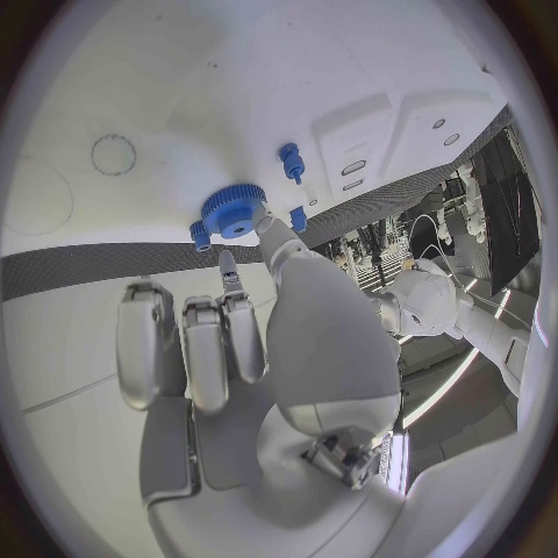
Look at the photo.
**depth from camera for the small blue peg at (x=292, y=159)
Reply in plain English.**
From the viewpoint of this photo, the small blue peg at (x=292, y=159) is 3.7 in away.

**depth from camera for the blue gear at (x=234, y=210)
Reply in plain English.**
From the viewpoint of this photo, the blue gear at (x=234, y=210) is 5.1 in away.

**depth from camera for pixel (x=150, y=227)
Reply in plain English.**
From the viewpoint of this photo, pixel (x=150, y=227) is 4.6 in away.

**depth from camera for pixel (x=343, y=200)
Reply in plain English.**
From the viewpoint of this photo, pixel (x=343, y=200) is 8.7 in away.

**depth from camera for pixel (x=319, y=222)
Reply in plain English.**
From the viewpoint of this photo, pixel (x=319, y=222) is 12.7 in away.

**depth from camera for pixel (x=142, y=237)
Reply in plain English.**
From the viewpoint of this photo, pixel (x=142, y=237) is 4.9 in away.

